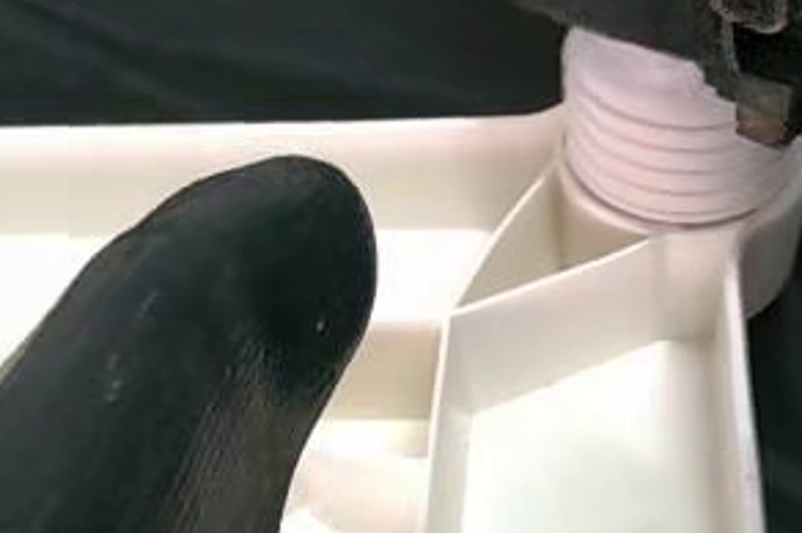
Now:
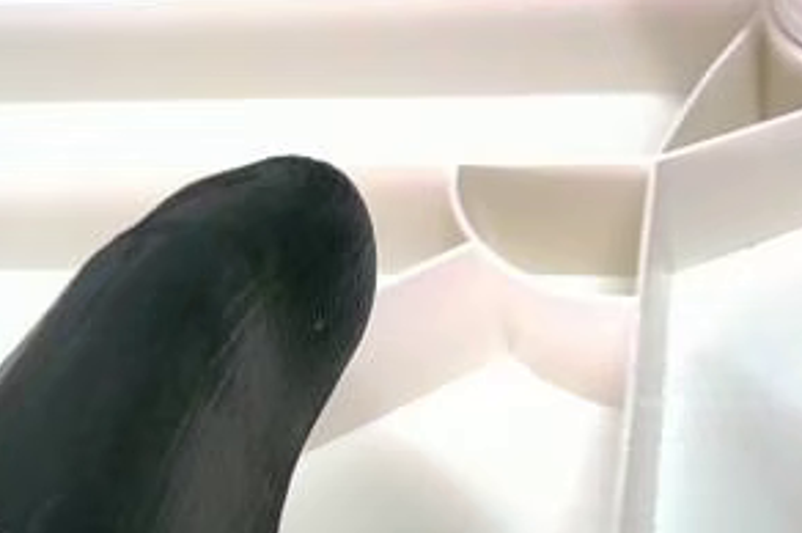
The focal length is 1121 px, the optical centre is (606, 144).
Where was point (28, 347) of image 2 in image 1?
on the gripper
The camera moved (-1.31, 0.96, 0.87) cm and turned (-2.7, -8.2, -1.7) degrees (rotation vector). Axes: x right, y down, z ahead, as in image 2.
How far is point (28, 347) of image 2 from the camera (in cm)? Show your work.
Same point in image 1: it moves with the camera, so can't triangulate
Depth by eye ≈ 6.8 cm
